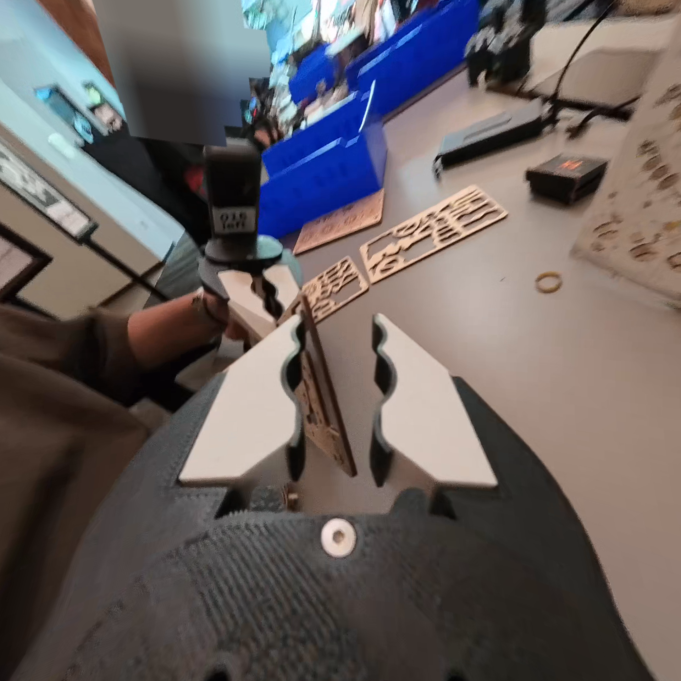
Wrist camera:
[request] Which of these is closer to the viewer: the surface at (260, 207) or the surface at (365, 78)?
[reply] surface at (260, 207)
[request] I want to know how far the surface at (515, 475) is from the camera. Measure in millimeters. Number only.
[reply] 64
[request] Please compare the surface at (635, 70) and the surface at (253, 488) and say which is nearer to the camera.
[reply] surface at (253, 488)
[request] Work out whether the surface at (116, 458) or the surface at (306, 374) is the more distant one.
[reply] surface at (116, 458)
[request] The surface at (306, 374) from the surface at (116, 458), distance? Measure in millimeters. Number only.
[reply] 310
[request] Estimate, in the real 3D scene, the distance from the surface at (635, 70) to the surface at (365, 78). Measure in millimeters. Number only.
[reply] 518
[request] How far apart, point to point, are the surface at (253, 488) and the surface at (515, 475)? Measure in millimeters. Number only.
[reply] 59
